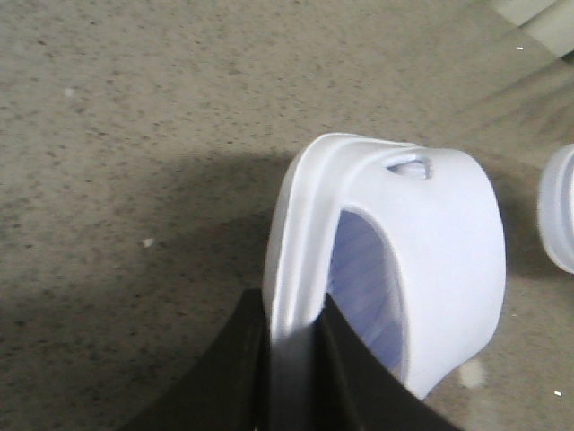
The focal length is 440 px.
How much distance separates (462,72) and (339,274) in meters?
0.41

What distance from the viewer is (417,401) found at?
2.74 inches

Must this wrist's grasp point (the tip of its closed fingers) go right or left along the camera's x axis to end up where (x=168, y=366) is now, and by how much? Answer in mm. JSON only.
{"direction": "left", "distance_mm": 49}

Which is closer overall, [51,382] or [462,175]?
[51,382]

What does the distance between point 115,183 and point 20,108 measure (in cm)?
4.7

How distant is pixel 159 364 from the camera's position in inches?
7.21

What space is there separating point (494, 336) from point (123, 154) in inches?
12.39

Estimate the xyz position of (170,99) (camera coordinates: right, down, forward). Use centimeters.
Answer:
(-6.1, -5.1, 23.0)

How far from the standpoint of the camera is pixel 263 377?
9.2 cm

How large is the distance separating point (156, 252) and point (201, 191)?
4.0cm

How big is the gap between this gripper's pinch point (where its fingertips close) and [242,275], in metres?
0.11

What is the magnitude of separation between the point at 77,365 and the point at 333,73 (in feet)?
0.83

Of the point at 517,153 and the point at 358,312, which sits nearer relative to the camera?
the point at 358,312

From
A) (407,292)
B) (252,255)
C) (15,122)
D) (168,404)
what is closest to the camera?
(168,404)

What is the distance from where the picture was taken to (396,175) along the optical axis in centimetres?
15.1

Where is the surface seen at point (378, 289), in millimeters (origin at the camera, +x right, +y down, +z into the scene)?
(32, 32, 155)

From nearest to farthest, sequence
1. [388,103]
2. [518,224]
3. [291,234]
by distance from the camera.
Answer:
1. [291,234]
2. [388,103]
3. [518,224]

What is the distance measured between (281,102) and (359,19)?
150 millimetres

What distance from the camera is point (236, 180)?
0.24 metres

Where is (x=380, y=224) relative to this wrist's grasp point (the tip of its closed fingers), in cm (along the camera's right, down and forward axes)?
(2.8, -2.5, 1.5)

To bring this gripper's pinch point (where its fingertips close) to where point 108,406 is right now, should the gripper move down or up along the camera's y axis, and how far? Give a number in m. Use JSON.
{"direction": "down", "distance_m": 0.045}

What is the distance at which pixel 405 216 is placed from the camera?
140 mm

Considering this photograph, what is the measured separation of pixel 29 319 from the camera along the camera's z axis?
0.16 meters

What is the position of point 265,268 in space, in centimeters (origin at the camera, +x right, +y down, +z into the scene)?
(-0.5, 1.7, 10.7)

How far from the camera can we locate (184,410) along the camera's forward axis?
64mm

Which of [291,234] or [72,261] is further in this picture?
[72,261]

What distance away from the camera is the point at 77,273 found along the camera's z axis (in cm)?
17.4
